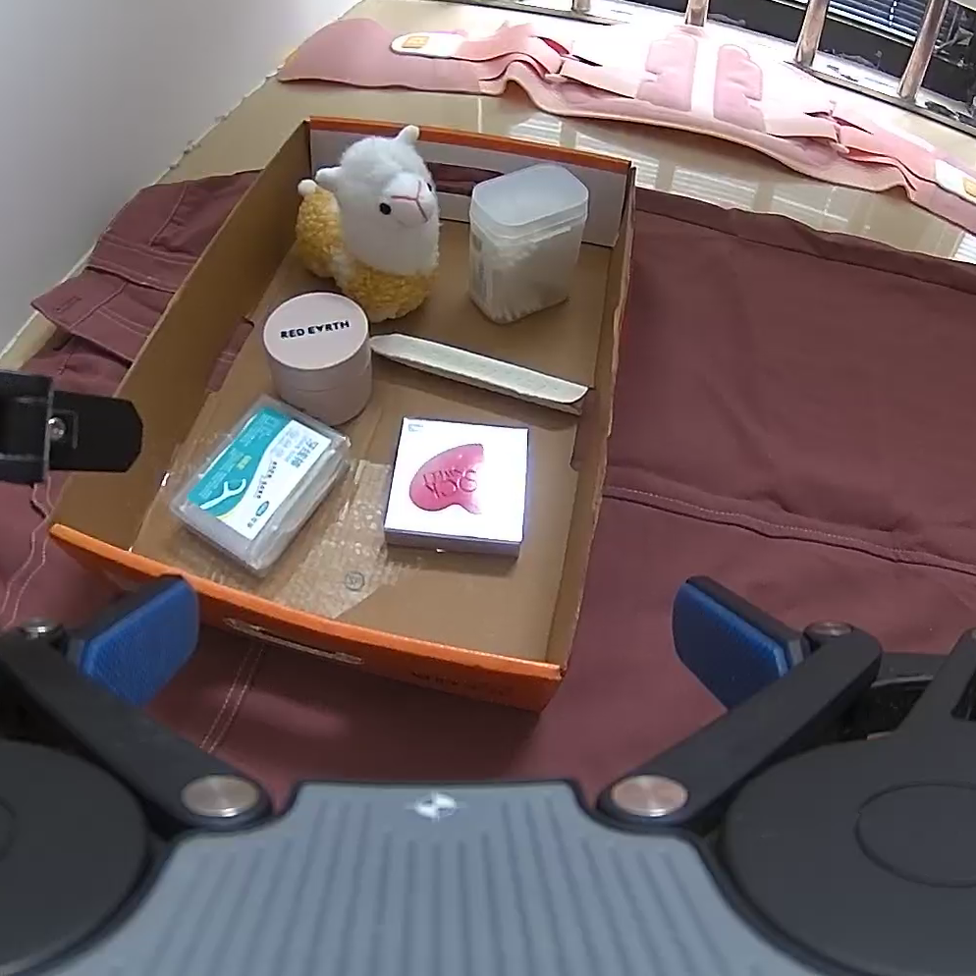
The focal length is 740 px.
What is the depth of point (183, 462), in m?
0.385
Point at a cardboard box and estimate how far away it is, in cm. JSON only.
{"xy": [484, 627], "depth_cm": 33.4}
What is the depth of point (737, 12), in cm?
74.2
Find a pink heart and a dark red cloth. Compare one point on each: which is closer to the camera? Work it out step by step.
Pink heart: pixel (446, 481), depth ≈ 36.0 cm
Dark red cloth: pixel (849, 428), depth ≈ 39.7 cm
Compare the depths: 36.0 < 39.7
Closer: pink heart
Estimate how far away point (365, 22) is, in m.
0.727
